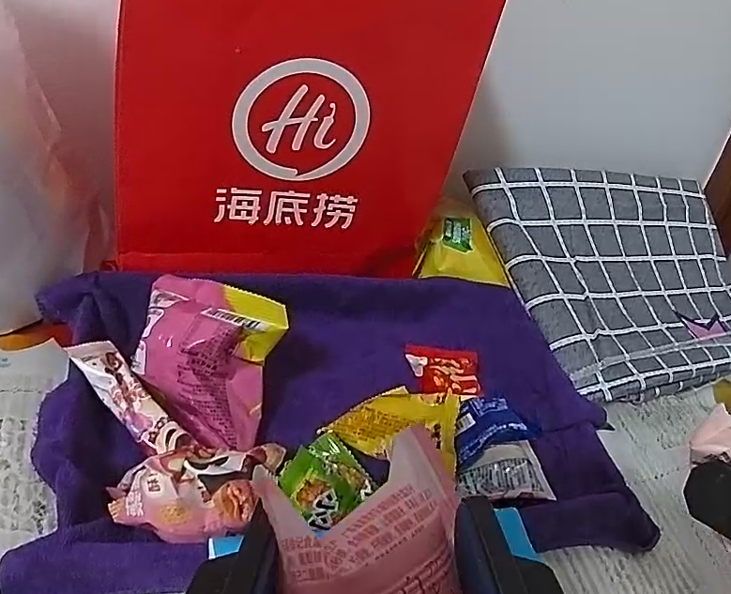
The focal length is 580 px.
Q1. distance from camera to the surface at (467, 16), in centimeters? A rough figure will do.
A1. 32 centimeters

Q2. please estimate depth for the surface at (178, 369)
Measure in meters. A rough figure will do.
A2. 0.30 meters

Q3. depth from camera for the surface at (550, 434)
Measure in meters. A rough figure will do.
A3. 0.39 meters

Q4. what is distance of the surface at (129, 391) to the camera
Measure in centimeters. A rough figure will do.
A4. 31 centimeters

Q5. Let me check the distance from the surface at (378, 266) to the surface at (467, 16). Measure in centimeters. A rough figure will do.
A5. 20 centimeters

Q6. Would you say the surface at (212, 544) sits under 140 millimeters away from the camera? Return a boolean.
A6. false

